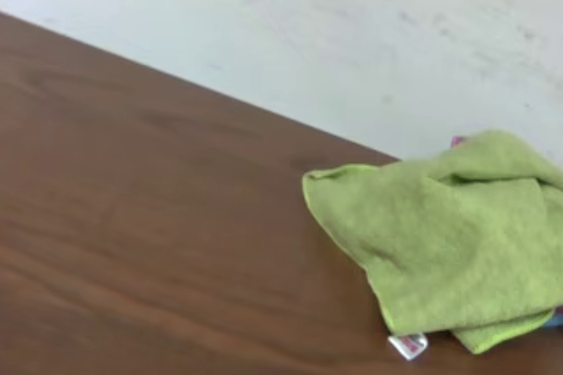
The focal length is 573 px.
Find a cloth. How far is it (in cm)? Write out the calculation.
Position in the image: (461, 243)
Opposite edges: (445, 149), (490, 347)
Span in the image = sqrt((490 - 445)^2 + (347 - 149)^2) = 203 px
Real span ≈ 14.8 cm
Depth = focal length * real span / span in the image = 573 * 14.8 / 203 = 41.8 cm
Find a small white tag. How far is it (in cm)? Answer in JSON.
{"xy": [404, 344], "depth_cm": 39.1}
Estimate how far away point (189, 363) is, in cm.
31.2
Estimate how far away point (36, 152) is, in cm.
40.8
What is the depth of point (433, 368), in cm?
38.2
